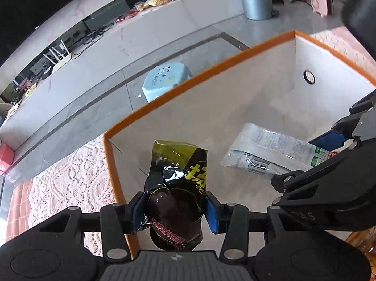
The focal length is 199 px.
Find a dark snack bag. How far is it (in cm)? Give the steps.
Pixel: (177, 179)
Opposite edges: (147, 195), (204, 198)
Size in pixels = √((204 − 147)² + (198 − 195)²) = 57 px
Real size ≈ 3.6 cm
Depth = focal length × real size ÷ size in pixels = 199 × 3.6 ÷ 57 = 12.6 cm
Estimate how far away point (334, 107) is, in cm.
21.4
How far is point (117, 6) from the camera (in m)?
1.259
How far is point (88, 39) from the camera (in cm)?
127.8
